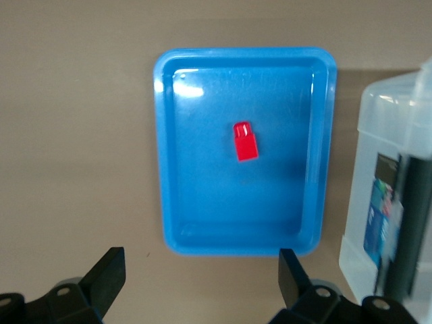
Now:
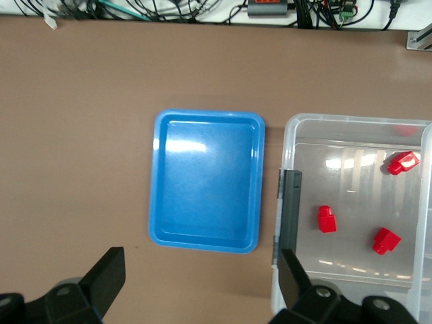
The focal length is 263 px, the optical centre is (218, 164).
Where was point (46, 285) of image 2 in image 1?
hidden
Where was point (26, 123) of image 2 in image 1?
out of view
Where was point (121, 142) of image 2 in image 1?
[101, 109]
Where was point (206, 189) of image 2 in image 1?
[242, 171]
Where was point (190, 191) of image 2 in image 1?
[218, 175]
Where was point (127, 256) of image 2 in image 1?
[135, 265]
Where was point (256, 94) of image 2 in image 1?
[319, 12]
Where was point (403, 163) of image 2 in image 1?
out of view
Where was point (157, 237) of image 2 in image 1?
[176, 242]
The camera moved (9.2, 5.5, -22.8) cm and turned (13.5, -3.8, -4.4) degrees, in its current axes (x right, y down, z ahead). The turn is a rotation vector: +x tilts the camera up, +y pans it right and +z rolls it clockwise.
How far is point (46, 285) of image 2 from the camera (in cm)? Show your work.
Same point in image 1: hidden, so can't triangulate
Depth by eye ~ 68.9 cm
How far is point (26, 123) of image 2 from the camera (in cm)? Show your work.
Same point in image 1: out of view, so can't triangulate
Depth by eye ~ 69.0 cm
